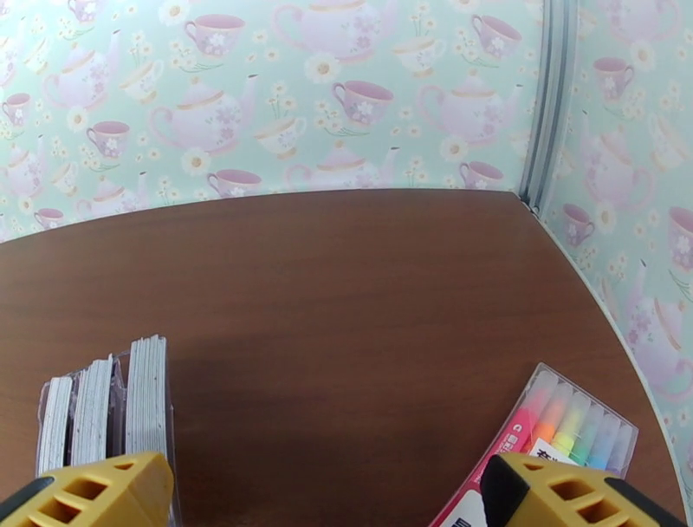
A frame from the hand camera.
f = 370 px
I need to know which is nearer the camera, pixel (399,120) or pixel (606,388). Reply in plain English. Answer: Of pixel (399,120) and pixel (606,388), the one in front from the camera's view is pixel (606,388).
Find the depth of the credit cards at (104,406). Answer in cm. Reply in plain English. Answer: The credit cards at (104,406) has a depth from the camera of 13.7 centimetres.
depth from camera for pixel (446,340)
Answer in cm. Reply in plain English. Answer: Pixel (446,340) appears at a camera distance of 24.6 centimetres.
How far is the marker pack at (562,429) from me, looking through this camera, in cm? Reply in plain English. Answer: Along the camera's viewing axis, the marker pack at (562,429) is 17.2 centimetres out.
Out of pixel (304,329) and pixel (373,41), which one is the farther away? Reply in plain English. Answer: From the camera's viewpoint, the farther of pixel (304,329) and pixel (373,41) is pixel (373,41).
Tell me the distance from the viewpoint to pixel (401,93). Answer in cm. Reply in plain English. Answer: The distance between the lens and pixel (401,93) is 37.1 centimetres.
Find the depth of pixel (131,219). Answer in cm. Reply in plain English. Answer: In this image, the depth of pixel (131,219) is roughly 37.7 centimetres.
